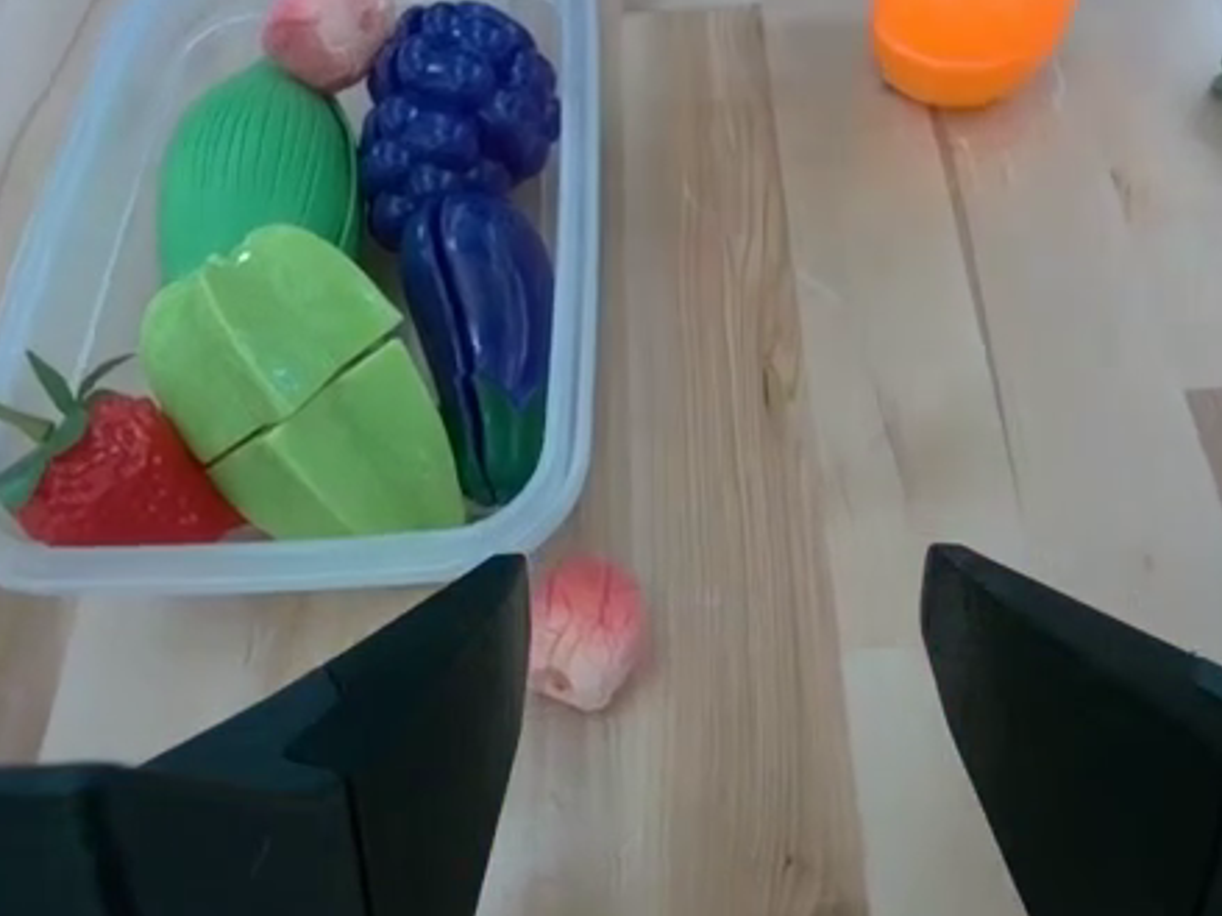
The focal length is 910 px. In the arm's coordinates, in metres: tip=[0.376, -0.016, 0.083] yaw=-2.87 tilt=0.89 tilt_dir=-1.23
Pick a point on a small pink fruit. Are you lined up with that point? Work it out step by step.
Small pink fruit: at (588, 594)
Spot straight below the gripper: (724, 745)
Gap right in the picture ≈ -0.025 m
Gap up in the picture ≈ 0.025 m
Picture right, in the arm's axes = (cos(yaw), sin(yaw)) = (cos(-2.87), sin(-2.87)) = (-0.963, -0.268)
Picture up, in the arm's axes = (-sin(yaw), cos(yaw)) = (0.268, -0.963)
Move = gap right · picture right + gap up · picture up = -0.025 · (-0.963, -0.268) + 0.025 · (0.268, -0.963) = (0.031, -0.017) m
Target = tip + move = (0.376, -0.016) + (0.031, -0.017) = (0.407, -0.033) m
Length of the move = √(0.031² + (-0.017)²) = 0.035 m
Lined up (within 0.02 m)? 0.035 ≥ 0.02, so no
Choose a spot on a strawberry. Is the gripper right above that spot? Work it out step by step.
Strawberry: at (112, 488)
Spot straight below the gripper: (724, 745)
Gap right in the picture ≈ -0.108 m
Gap up in the picture ≈ 0.034 m
Picture right, in the arm's axes = (cos(yaw), sin(yaw)) = (cos(-2.87), sin(-2.87)) = (-0.963, -0.268)
Picture up, in the arm's axes = (-sin(yaw), cos(yaw)) = (0.268, -0.963)
Move = gap right · picture right + gap up · picture up = -0.108 · (-0.963, -0.268) + 0.034 · (0.268, -0.963) = (0.113, -0.004) m
Target = tip + move = (0.376, -0.016) + (0.113, -0.004) = (0.489, -0.020) m
Length of the move = √(0.113² + (-0.004)²) = 0.113 m
Lined up (within 0.02 m)? 0.113 ≥ 0.02, so no
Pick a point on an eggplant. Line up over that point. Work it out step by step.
Eggplant: at (477, 274)
Spot straight below the gripper: (724, 745)
Gap right in the picture ≈ -0.050 m
Gap up in the picture ≈ 0.093 m
Picture right, in the arm's axes = (cos(yaw), sin(yaw)) = (cos(-2.87), sin(-2.87)) = (-0.963, -0.268)
Picture up, in the arm's axes = (-sin(yaw), cos(yaw)) = (0.268, -0.963)
Move = gap right · picture right + gap up · picture up = -0.050 · (-0.963, -0.268) + 0.093 · (0.268, -0.963) = (0.073, -0.076) m
Target = tip + move = (0.376, -0.016) + (0.073, -0.076) = (0.449, -0.092) m
Length of the move = √(0.073² + (-0.076)²) = 0.105 m
Already lined up (within 0.02 m)? 0.105 ≥ 0.02, so no
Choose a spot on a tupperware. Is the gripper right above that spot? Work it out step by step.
Tupperware: at (179, 43)
Spot straight below the gripper: (724, 745)
Gap right in the picture ≈ -0.132 m
Gap up in the picture ≈ 0.166 m
Picture right, in the arm's axes = (cos(yaw), sin(yaw)) = (cos(-2.87), sin(-2.87)) = (-0.963, -0.268)
Picture up, in the arm's axes = (-sin(yaw), cos(yaw)) = (0.268, -0.963)
Move = gap right · picture right + gap up · picture up = -0.132 · (-0.963, -0.268) + 0.166 · (0.268, -0.963) = (0.172, -0.124) m
Target = tip + move = (0.376, -0.016) + (0.172, -0.124) = (0.548, -0.140) m
Length of the move = √(0.172² + (-0.124)²) = 0.212 m
Lined up (within 0.02 m)? 0.212 ≥ 0.02, so no
